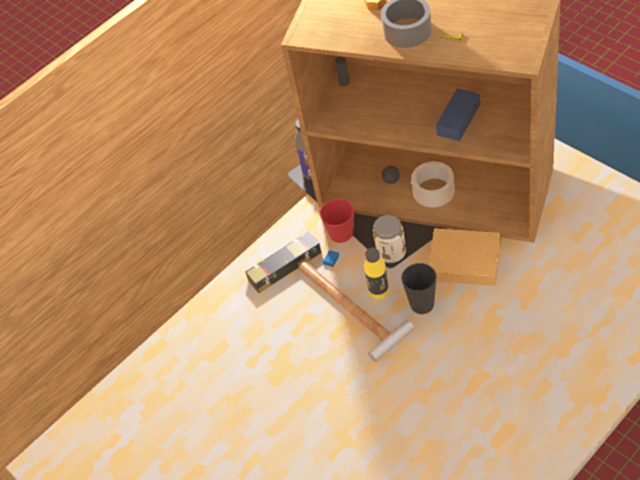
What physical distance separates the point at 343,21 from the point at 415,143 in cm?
29.8

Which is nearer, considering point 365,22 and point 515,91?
point 365,22

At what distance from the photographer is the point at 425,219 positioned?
7.926ft

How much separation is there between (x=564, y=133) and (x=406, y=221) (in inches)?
21.19

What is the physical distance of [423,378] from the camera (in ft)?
7.164

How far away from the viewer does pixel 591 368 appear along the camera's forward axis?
214.2 centimetres

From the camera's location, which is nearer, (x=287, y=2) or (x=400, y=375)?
(x=400, y=375)

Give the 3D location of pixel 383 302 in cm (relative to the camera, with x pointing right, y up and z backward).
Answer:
(13.7, -13.5, -231.1)

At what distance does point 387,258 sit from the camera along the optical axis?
2.353 metres

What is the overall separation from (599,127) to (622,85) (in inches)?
6.22

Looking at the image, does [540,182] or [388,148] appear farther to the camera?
[388,148]

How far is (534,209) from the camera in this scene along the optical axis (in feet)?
7.404

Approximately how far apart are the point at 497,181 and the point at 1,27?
261.7 centimetres

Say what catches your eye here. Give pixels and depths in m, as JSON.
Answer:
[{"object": "block", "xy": [458, 114], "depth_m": 2.214}, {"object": "ball", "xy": [390, 174], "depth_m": 2.461}]

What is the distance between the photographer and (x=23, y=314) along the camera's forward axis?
248.3 cm

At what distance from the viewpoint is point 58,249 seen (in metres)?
2.462

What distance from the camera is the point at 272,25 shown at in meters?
2.630

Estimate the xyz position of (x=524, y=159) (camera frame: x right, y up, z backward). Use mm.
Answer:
(412, 162, -2157)
